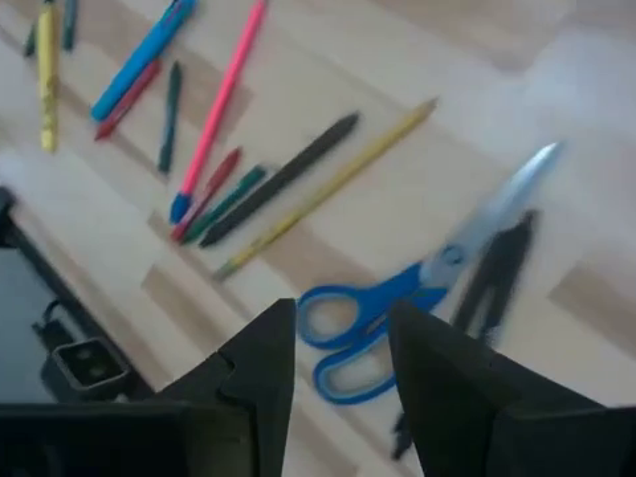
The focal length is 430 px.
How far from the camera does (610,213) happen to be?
0.22 meters

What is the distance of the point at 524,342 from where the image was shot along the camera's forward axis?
235 mm

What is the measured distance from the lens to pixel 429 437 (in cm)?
8.1

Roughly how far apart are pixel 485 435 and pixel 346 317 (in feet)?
0.70

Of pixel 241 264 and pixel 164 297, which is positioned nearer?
pixel 241 264

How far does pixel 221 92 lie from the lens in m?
0.31

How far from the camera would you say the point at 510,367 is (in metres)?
0.07

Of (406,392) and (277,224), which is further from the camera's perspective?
(277,224)

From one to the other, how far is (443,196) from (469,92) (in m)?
0.06

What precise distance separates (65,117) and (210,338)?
9.90 inches

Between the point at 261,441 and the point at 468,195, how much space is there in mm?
215

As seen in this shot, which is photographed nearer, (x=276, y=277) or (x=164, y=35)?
(x=276, y=277)

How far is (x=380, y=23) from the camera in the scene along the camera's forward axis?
0.27 m

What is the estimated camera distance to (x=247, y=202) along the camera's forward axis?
302mm

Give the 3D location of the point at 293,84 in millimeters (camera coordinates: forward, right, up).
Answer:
(295, -17, 106)

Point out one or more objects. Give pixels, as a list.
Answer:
- blue-handled scissors [410,294]

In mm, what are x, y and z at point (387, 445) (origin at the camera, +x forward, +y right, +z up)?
(262, 42, -126)

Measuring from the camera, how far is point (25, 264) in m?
0.40
